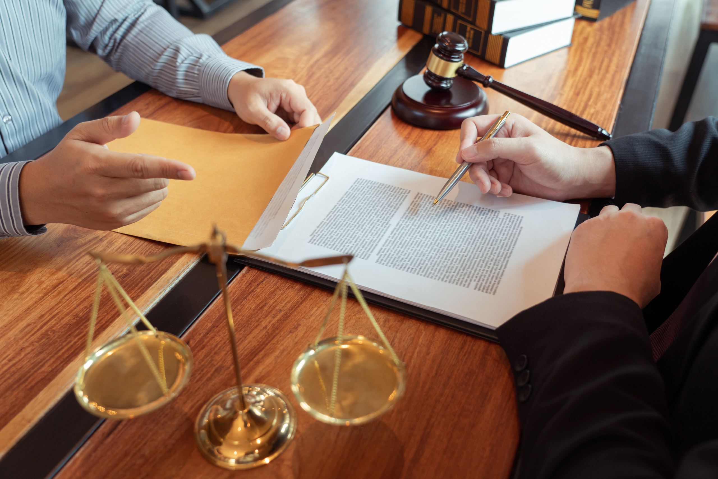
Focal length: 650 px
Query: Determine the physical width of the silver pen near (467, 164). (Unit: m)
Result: 0.009m
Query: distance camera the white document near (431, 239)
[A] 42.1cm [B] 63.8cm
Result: [B]
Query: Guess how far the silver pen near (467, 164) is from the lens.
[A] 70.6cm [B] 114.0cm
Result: [A]
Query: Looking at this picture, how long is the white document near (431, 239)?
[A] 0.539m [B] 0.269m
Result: [B]
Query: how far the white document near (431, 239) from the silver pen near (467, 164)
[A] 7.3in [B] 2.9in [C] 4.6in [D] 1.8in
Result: [C]
